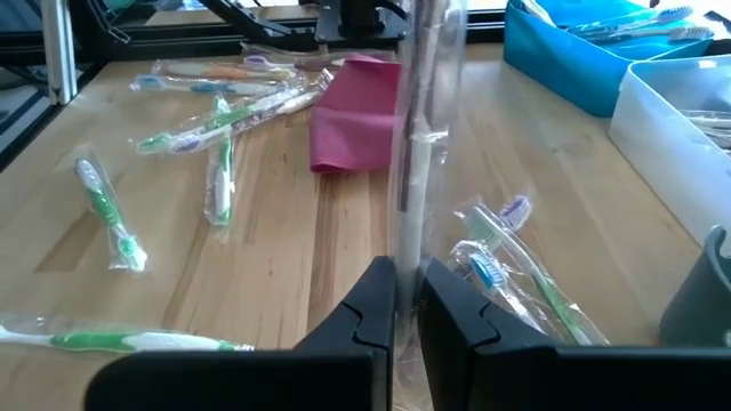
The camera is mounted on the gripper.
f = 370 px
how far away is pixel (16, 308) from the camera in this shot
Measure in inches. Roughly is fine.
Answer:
10 in
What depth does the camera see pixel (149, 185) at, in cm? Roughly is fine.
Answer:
34 cm
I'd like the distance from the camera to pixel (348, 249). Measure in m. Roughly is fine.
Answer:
0.28 m
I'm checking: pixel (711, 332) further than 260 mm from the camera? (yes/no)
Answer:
no
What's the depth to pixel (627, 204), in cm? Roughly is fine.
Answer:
30 cm
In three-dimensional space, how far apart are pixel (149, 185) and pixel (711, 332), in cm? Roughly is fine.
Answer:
41 cm
